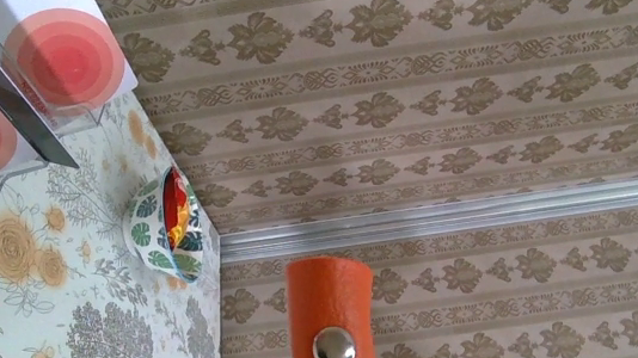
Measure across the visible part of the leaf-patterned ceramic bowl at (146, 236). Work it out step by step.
Physical size ≈ 9.3 cm
Edge pixels: (158, 177), (165, 273)
Size in pixels = √((165 − 158)² + (273 − 177)²) = 96 px
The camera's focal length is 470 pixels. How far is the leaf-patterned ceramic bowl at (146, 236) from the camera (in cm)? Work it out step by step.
Distance = focal length × physical size / size in pixels = 470 × 9.3 / 96 = 45.5 cm
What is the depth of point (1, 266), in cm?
29.3
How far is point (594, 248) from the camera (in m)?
0.842
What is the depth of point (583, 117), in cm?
70.3
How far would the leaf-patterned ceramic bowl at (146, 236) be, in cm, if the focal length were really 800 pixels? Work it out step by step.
Distance = focal length × physical size / size in pixels = 800 × 9.3 / 96 = 77.5 cm
